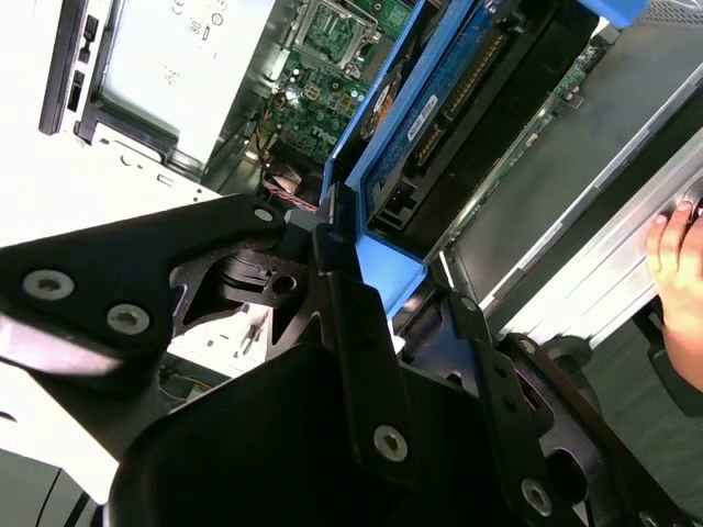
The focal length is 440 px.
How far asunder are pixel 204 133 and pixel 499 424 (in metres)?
0.27

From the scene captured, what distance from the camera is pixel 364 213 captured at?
142mm

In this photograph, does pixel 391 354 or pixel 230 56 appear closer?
pixel 391 354

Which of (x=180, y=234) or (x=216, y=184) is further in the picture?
(x=216, y=184)

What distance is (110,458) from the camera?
0.199 feet

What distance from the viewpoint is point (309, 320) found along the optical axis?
9.7 centimetres

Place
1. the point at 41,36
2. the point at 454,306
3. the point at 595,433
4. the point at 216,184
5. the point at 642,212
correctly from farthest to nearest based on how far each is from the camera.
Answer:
the point at 642,212, the point at 216,184, the point at 41,36, the point at 454,306, the point at 595,433

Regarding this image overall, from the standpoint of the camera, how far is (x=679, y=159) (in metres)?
0.45

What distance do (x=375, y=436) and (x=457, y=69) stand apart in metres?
0.10

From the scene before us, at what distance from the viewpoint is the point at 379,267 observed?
0.14 m

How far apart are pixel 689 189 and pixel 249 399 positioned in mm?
565

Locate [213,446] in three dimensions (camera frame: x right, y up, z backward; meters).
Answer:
(-0.019, -0.026, -0.061)

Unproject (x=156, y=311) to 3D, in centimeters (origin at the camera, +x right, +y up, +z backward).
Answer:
(-3.2, -0.8, -7.1)

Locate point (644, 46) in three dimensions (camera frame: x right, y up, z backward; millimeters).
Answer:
(228, 167, -333)

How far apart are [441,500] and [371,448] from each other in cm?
1.5

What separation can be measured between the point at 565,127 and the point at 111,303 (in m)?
0.41

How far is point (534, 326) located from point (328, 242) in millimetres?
529

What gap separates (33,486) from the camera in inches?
41.21

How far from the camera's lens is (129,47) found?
26.1 centimetres

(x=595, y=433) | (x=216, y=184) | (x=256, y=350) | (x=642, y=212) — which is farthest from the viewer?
(x=256, y=350)

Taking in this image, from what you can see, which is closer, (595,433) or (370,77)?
(595,433)

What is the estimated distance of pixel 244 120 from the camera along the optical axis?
395 millimetres

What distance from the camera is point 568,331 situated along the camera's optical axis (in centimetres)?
57.3
